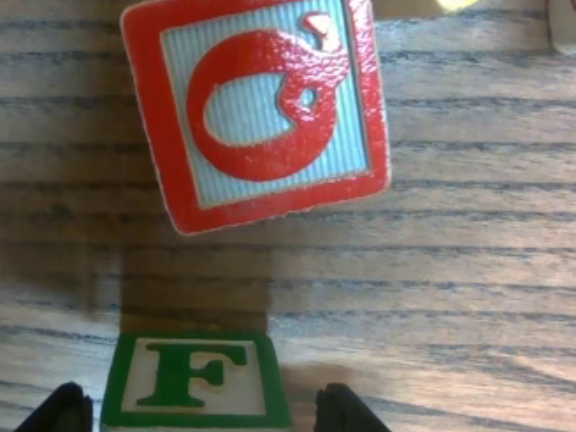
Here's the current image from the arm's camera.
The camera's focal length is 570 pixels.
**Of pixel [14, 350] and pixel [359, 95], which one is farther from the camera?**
pixel [14, 350]

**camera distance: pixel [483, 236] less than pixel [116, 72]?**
nope

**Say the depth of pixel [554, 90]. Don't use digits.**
eleven centimetres

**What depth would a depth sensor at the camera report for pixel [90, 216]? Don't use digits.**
ten centimetres

